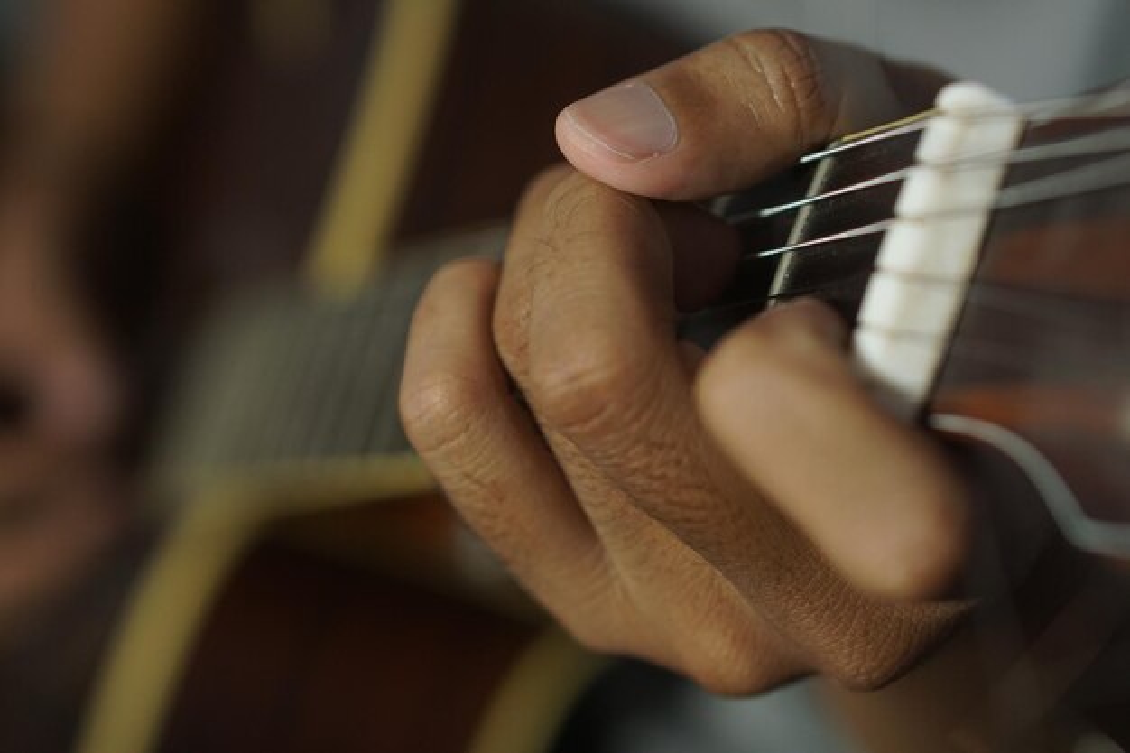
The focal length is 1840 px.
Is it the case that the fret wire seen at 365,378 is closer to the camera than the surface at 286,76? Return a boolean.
True
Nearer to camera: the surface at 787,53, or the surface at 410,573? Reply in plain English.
The surface at 787,53.
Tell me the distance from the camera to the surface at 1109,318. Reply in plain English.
Looks like 27.9 cm.
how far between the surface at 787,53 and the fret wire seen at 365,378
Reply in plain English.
Around 21.8 cm, point to point.
